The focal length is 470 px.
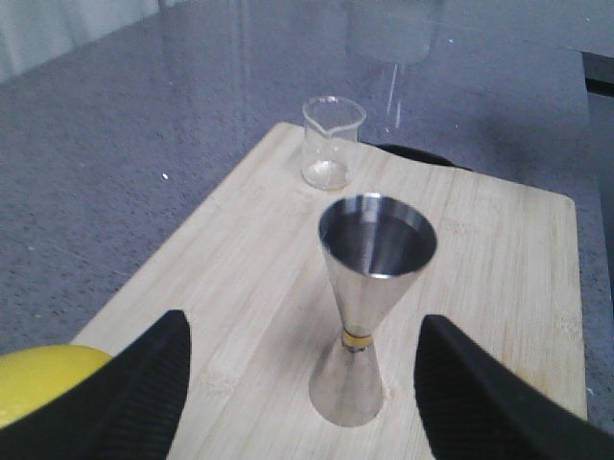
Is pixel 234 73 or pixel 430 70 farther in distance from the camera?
pixel 430 70

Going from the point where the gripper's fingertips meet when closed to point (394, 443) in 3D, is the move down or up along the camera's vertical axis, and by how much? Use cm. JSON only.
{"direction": "down", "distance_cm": 8.5}

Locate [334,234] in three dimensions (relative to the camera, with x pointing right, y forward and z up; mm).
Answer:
(12, 204, -10)

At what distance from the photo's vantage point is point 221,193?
38.8cm

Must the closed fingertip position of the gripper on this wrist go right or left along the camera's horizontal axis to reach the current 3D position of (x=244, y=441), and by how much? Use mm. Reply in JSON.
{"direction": "left", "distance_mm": 31}

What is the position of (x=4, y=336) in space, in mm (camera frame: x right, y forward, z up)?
(-186, 293, -78)

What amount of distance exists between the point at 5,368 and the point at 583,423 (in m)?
0.20

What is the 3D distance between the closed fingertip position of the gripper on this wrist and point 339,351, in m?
0.13

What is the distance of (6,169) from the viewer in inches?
16.57

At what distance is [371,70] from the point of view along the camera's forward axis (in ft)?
2.12

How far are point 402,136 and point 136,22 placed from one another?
0.46 metres

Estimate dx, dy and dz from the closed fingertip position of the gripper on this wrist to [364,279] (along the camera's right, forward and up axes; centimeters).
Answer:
(2.2, 6.3, 0.7)

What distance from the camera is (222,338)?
0.923 ft

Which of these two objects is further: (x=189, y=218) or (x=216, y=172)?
(x=216, y=172)

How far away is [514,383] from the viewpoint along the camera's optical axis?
0.09 m

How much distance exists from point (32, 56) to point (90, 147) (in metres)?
0.21

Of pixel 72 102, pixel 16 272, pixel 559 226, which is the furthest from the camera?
pixel 72 102

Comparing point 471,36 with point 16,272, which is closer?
point 16,272

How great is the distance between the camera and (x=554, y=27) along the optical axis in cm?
84.3

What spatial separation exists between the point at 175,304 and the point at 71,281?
0.09 m

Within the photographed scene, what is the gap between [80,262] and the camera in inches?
13.52

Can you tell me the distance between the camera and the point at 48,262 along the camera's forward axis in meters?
0.34

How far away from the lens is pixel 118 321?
28.5 cm

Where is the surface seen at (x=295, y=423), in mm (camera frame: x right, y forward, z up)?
(-6, 245, -109)

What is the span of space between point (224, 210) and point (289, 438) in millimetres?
184

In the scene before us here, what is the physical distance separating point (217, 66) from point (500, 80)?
0.38 m

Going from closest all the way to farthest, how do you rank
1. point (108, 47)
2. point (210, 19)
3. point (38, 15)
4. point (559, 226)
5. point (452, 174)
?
point (559, 226), point (452, 174), point (38, 15), point (108, 47), point (210, 19)
